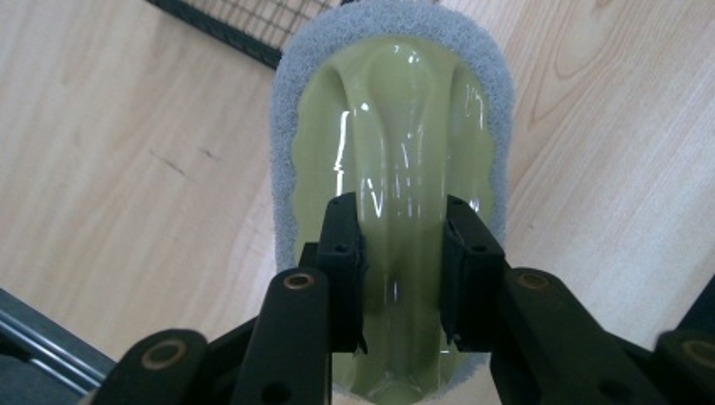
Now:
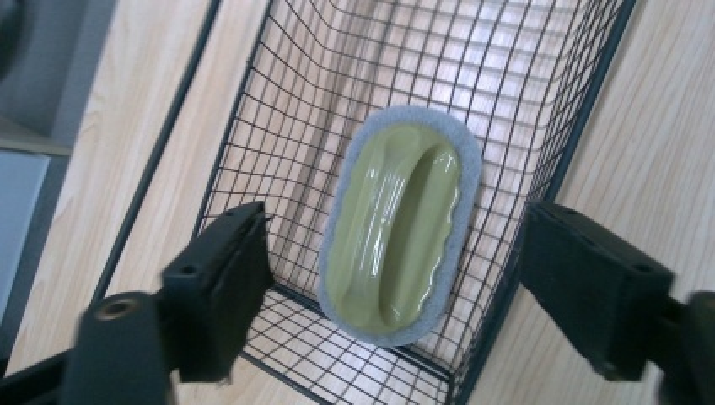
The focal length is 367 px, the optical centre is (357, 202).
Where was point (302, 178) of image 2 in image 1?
out of view
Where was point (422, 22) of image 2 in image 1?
out of view
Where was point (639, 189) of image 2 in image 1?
out of view
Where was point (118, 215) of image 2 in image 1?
out of view
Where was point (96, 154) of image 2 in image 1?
out of view
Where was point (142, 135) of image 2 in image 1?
out of view
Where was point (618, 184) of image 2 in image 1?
out of view
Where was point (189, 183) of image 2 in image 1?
out of view
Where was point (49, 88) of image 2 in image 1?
out of view
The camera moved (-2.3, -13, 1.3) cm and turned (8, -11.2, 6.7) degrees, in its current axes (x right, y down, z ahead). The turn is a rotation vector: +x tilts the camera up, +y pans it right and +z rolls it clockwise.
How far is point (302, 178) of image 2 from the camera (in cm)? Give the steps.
Match in image 1: out of view, so can't triangulate
Depth ≈ 25.3 cm
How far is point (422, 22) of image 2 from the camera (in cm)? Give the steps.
Match in image 1: out of view, so can't triangulate
Depth ≈ 22.7 cm
